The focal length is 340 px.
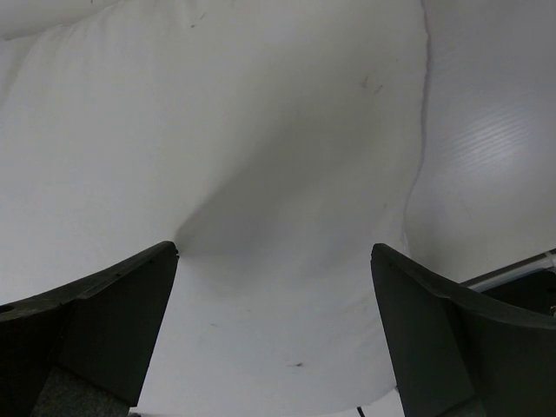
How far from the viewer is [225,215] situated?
0.553 feet

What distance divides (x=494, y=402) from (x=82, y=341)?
3.62 inches

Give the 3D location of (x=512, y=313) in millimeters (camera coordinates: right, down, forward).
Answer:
(51, 24, 75)

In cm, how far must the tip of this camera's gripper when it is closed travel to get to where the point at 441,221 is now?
20.6

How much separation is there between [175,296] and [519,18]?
0.282m

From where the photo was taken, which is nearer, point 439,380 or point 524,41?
point 439,380

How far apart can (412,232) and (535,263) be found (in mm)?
110

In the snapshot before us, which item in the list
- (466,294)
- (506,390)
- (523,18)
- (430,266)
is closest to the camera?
(506,390)

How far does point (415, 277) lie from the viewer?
0.101 m

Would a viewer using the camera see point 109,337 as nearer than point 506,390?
No

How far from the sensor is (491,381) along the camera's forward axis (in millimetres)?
63

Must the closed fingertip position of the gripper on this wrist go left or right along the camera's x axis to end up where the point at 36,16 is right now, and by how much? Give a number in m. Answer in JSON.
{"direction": "left", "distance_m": 0.209}

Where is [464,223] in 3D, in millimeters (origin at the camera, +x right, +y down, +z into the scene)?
(155, 15, 295)

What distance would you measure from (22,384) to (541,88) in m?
0.316

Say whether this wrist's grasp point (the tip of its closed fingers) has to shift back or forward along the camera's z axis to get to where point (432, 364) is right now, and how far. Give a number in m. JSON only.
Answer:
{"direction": "back", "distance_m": 0.062}

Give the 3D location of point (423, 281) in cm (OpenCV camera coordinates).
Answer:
(3.9, 2.1, 9.7)

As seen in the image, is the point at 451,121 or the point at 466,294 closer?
the point at 466,294

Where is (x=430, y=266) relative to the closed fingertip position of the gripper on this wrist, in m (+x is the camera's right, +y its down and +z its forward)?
(0.142, 0.038, 0.170)

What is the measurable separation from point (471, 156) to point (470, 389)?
0.241 metres

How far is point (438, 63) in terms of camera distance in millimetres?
247

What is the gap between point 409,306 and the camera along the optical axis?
0.103 m

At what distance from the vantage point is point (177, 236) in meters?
0.172

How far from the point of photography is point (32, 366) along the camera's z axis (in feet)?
0.217

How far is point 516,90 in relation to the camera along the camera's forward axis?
245 mm

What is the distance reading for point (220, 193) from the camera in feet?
0.544

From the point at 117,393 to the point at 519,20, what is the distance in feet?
0.995

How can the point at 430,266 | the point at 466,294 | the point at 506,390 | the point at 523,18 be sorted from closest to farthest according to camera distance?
the point at 506,390
the point at 466,294
the point at 523,18
the point at 430,266
